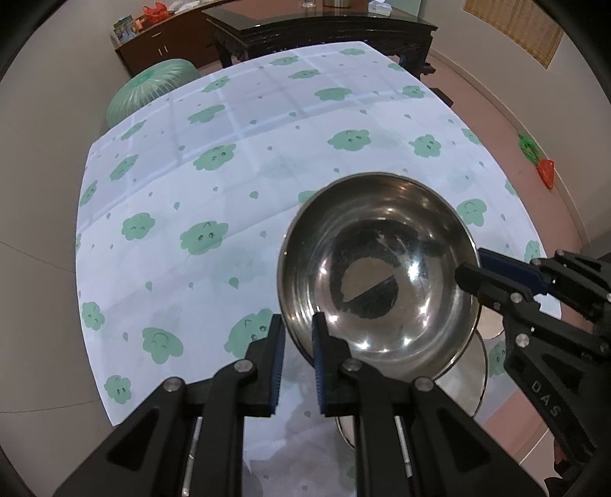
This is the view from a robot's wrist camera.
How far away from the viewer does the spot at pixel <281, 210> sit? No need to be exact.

Roughly 278 mm.

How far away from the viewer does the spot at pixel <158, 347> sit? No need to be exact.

Roughly 240 mm.

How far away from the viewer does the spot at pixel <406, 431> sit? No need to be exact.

Roughly 56 mm.

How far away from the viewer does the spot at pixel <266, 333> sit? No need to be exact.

Roughly 239 mm.

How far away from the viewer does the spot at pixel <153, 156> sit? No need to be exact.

Roughly 318 mm.

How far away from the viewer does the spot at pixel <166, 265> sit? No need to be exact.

Roughly 266 mm.

